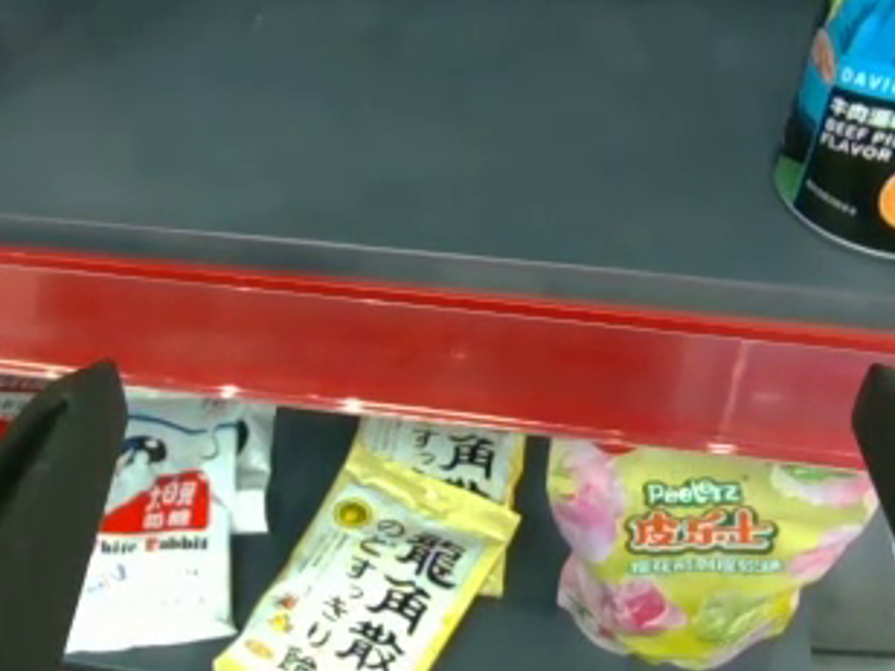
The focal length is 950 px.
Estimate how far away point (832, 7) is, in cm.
22.1
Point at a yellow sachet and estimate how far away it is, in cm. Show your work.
Position in the image: (370, 602)
Opposite edges: (295, 552), (446, 639)
Span in pixels = sqrt((446 - 295)^2 + (639 - 552)^2) = 174 px
True span: about 12.4 cm
Distance = focal length * true span / span in pixels = 950 * 12.4 / 174 = 67.7 cm
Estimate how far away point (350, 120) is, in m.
0.300
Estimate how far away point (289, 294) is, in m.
0.260
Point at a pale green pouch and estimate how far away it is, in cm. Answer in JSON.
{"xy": [693, 544], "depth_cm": 54.4}
